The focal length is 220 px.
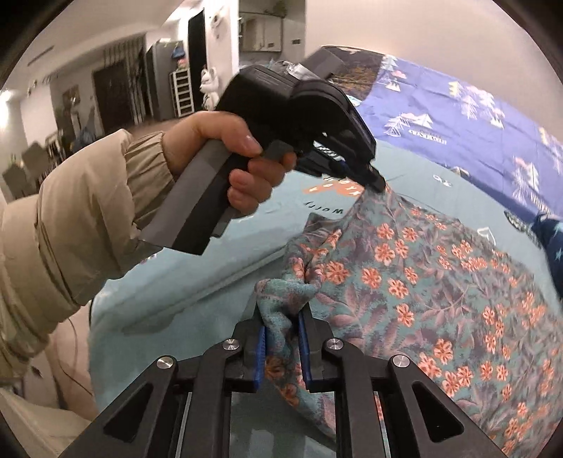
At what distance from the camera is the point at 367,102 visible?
82.7 centimetres

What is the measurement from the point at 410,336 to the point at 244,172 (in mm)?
161

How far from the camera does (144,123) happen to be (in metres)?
2.793

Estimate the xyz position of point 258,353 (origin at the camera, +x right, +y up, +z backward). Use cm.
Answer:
(-0.9, -4.1, -7.6)

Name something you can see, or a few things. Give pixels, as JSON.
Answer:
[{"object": "hallway", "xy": [116, 88]}]

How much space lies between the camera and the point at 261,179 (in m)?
0.136

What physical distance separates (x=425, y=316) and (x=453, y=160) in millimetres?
670

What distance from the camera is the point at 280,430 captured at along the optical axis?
0.100 meters

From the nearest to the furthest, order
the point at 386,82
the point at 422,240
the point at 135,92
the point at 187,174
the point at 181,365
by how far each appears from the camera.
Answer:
the point at 181,365 → the point at 187,174 → the point at 422,240 → the point at 386,82 → the point at 135,92

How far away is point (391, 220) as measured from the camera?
0.208 m

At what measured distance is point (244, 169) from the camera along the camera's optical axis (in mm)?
130

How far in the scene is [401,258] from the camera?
0.582ft

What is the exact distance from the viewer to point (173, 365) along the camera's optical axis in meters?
0.062

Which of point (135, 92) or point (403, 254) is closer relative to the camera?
point (403, 254)

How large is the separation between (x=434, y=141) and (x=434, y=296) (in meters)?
0.747

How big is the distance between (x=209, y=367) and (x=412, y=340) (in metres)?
0.137

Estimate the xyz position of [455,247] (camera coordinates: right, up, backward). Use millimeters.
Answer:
(197, -1, -187)

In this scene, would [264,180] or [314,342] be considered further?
[264,180]
